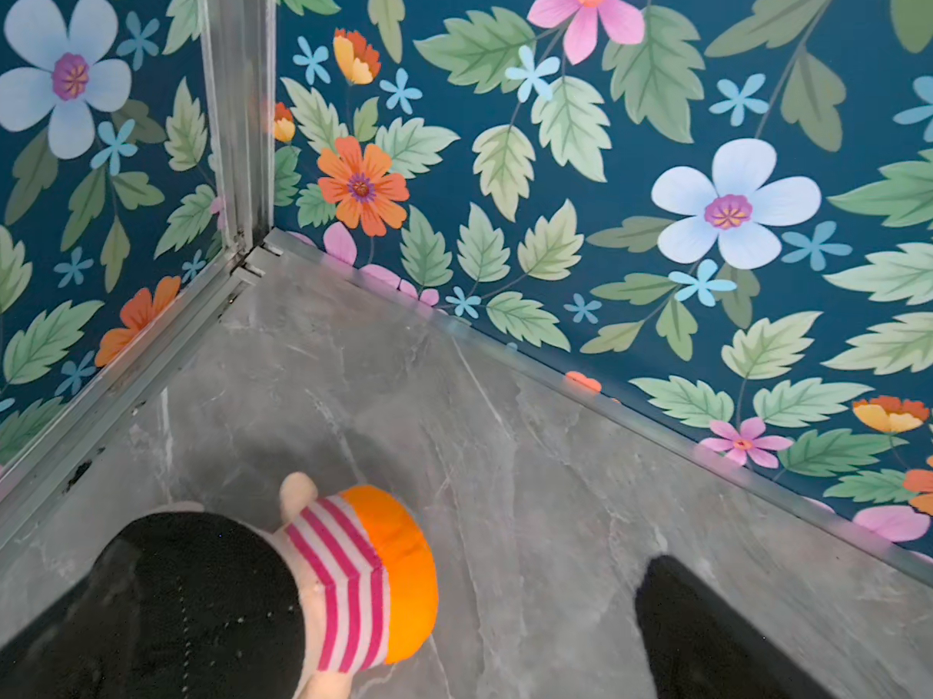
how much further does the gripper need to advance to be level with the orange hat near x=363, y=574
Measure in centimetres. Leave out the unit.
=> 10.9
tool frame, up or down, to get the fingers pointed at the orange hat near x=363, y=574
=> down
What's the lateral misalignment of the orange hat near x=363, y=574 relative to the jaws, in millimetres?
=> 18 to the left
